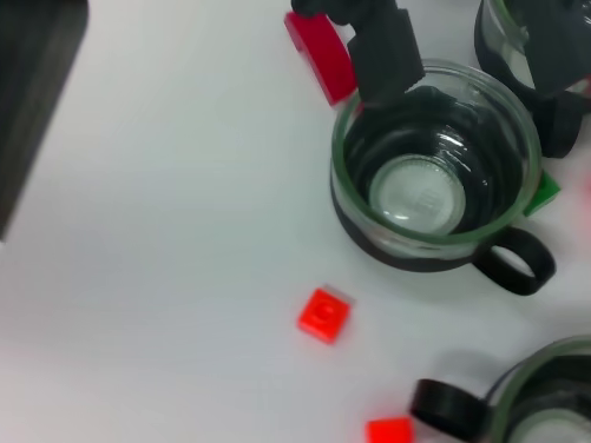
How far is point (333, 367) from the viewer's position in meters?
0.27

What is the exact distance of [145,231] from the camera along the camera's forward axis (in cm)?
29.1

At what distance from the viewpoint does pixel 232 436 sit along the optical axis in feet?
0.85

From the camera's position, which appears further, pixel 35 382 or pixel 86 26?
pixel 86 26

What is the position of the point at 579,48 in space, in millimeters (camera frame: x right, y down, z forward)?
(75, -46, 186)

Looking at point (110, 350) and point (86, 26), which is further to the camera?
point (86, 26)

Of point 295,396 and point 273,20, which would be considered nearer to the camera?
point 295,396

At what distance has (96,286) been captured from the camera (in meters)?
0.28

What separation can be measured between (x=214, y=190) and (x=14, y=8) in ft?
3.58

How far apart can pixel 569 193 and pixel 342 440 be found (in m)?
0.14

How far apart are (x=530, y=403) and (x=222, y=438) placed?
0.11 m

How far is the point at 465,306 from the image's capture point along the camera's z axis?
27.7 cm

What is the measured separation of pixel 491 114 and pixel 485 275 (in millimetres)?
62

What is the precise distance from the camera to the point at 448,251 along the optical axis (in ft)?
0.81

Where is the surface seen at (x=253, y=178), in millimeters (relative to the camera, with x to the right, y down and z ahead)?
(-18, -18, 300)

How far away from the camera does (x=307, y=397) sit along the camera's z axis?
0.26m

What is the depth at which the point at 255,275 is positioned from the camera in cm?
28.3

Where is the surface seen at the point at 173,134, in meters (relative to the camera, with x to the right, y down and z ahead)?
(-0.052, -0.037, 0.309)

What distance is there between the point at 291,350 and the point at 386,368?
1.42 inches

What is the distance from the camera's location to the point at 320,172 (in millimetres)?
300

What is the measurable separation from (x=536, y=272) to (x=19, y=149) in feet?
3.36
